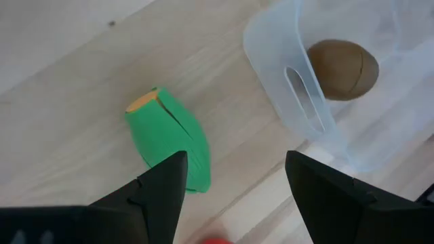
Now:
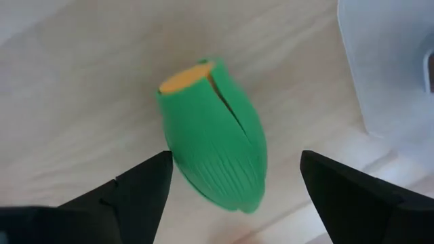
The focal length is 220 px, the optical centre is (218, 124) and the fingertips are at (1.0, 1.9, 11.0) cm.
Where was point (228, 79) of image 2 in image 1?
[173, 99]
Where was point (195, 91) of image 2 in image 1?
[149, 109]
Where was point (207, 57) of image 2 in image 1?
[158, 86]
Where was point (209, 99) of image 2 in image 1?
[159, 112]
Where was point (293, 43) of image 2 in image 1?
[218, 71]
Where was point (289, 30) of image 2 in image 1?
[213, 63]
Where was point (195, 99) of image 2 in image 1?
[150, 115]
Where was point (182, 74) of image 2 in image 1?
[141, 98]
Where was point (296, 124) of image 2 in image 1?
[230, 126]
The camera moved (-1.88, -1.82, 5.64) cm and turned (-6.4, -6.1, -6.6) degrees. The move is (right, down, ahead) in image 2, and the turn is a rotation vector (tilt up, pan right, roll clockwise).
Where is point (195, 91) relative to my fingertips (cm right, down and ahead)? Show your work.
Match in image 1: (149, 109)
Lens distortion: small, but the point shifts too little to triangulate reliably
Depth by eye ≈ 9.3 cm
Right of the camera = (x − centre x) × depth / focal length = (195 − 218) × 9.3 / 220 = -1.0 cm
Down from the camera = (y − centre y) × depth / focal length = (91 − 124) × 9.3 / 220 = -1.4 cm
From the fingertips = (right, down, depth) − fingertips = (-1.0, -1.4, 9.3) − (1.0, 1.9, 11.0) = (-2.0, -3.3, -1.7) cm
Would closing now pinch that exact spot? no
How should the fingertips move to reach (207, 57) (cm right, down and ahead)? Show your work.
Match in image 1: (158, 86)
Lens distortion: small
With the camera's turn undone = (158, 86) rotated by (6.4, 6.1, 6.6) degrees = (187, 56)
Parallax in x = 187 − 207 = -20 px
Pixels from centre = 187 − 218 = -31 px
Depth = (focal length × move right − pixels from centre × move ahead) / parallax = (220 × (-1.88) − (-31) × 5.64) / (-20) = (-413.6 − (-174.84)) / (-20) = -238.76 / (-20) = 11.9 cm
Right of the camera = (x − centre x) × depth / focal length = (207 − 218) × 11.9 / 220 = -0.6 cm
Down from the camera = (y − centre y) × depth / focal length = (57 − 124) × 11.9 / 220 = -3.6 cm
From the fingertips = (right, down, depth) − fingertips = (-0.6, -3.6, 11.9) − (1.0, 1.9, 11.0) = (-1.6, -5.5, 0.9) cm
Would closing now pinch that exact spot? no
